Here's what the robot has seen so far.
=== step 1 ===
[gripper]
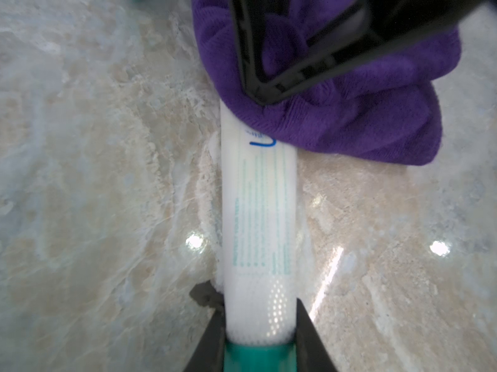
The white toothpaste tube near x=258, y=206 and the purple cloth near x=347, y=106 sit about 7 cm from each other.
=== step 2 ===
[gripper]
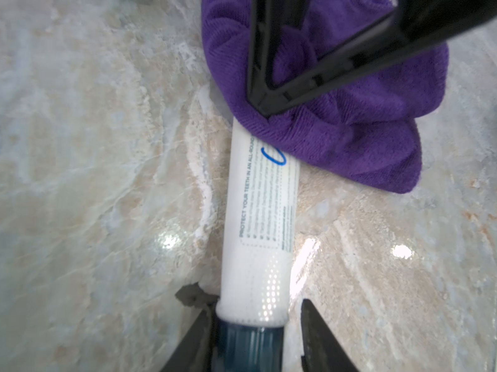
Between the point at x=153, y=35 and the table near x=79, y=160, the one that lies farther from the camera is the point at x=153, y=35.
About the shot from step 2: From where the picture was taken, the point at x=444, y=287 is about 13 cm away.
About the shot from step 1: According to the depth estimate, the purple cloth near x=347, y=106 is 11 cm from the camera.
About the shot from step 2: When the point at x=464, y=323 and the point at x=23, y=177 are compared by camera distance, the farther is the point at x=464, y=323.
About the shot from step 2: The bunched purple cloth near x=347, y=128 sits 11 cm from the camera.
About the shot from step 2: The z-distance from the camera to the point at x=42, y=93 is 11 cm.
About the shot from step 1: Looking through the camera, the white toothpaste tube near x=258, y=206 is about 9 cm away.
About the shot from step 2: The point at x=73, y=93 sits 11 cm from the camera.
